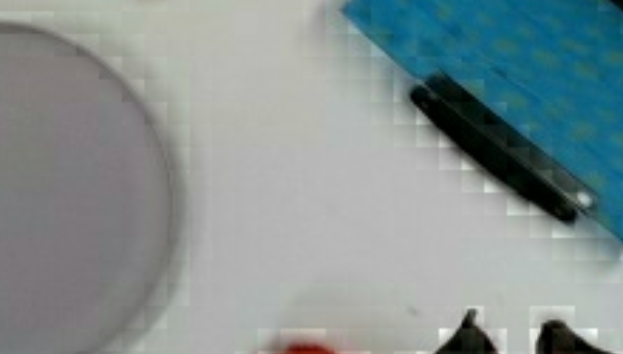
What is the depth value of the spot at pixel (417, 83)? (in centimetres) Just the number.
56.3
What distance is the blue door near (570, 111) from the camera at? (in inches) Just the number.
21.7
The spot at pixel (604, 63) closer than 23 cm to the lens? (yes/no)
no
